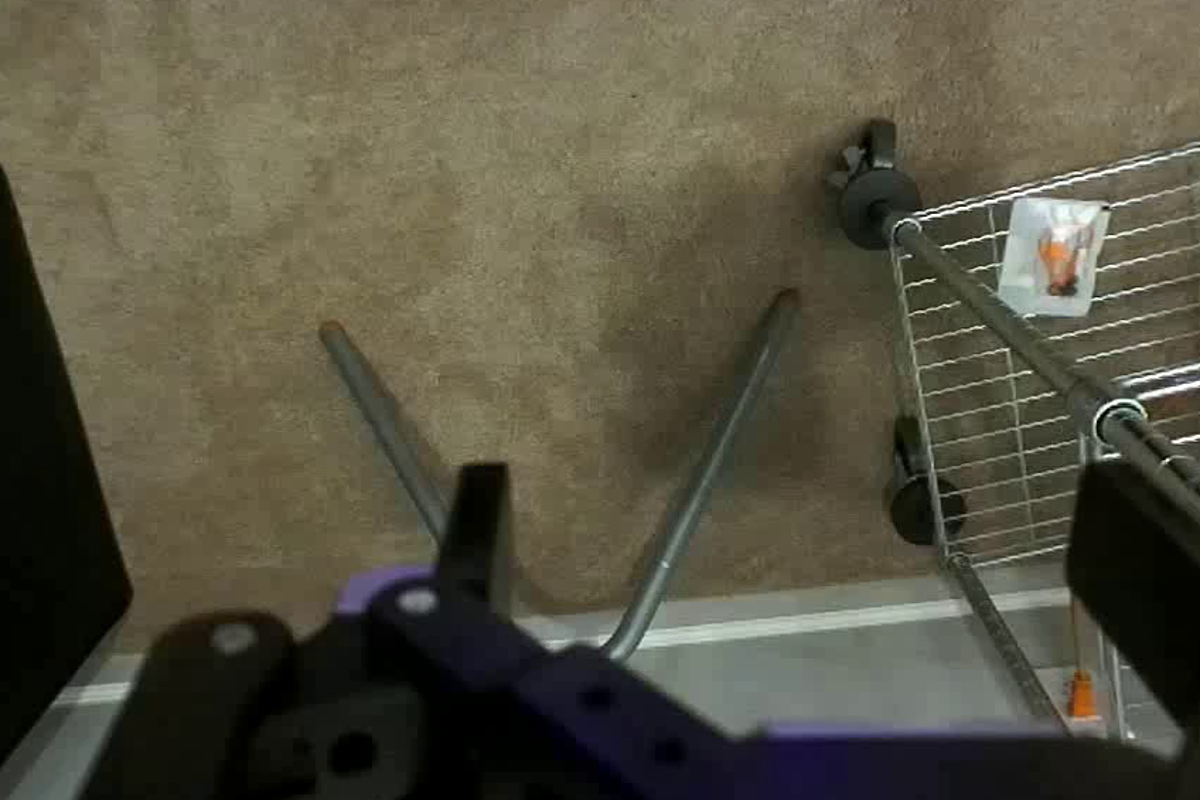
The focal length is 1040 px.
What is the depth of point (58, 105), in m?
1.191
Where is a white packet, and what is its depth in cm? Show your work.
Location: (1052, 258)
Edge pixels: (1003, 247), (1097, 266)
Size in the image = √((1097 - 1003)² + (266 - 247)²) = 96 px
True size ≈ 9.2 cm
Depth = focal length × true size / size in the image = 1040 × 9.2 / 96 = 99.7 cm
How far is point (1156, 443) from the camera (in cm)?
54.2
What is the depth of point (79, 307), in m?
1.278
